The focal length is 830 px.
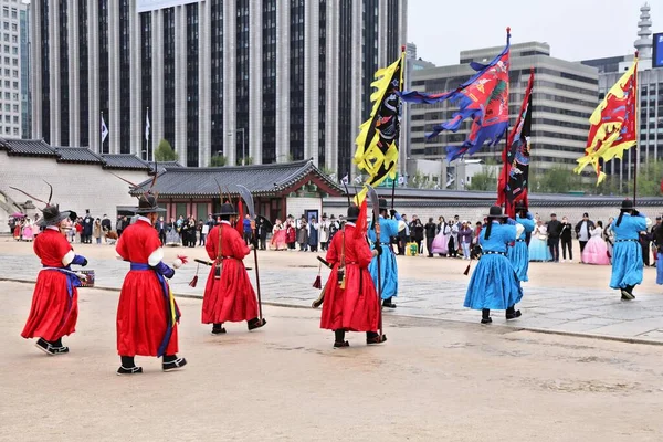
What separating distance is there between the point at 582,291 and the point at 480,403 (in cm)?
1049

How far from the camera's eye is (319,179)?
4375 centimetres

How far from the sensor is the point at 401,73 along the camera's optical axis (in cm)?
1280

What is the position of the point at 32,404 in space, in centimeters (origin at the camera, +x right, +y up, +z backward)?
(-240, -148, -669)

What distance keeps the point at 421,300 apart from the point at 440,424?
8.81 m

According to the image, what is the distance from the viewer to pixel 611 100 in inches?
664

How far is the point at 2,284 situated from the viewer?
18375mm

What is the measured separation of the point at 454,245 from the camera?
3077cm

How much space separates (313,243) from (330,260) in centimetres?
2489

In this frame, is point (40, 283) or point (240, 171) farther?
point (240, 171)

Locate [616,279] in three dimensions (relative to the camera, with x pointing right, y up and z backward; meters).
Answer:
(5.08, -1.04, -14.88)

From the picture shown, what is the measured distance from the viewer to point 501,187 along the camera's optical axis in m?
14.1

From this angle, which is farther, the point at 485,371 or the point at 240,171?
the point at 240,171

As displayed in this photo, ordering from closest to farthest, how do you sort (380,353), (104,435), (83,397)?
(104,435), (83,397), (380,353)

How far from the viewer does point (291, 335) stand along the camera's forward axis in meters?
10.7

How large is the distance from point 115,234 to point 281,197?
33.2 m

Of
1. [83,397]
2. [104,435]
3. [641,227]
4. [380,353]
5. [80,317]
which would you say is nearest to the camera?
[104,435]

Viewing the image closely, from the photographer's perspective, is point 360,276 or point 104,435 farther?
point 360,276

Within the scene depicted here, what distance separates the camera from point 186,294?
15.7 metres

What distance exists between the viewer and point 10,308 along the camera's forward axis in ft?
45.4

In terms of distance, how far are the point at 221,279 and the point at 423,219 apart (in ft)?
122

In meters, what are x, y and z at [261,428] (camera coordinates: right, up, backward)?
(-0.50, -1.47, -5.91)

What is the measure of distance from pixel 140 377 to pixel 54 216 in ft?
8.45
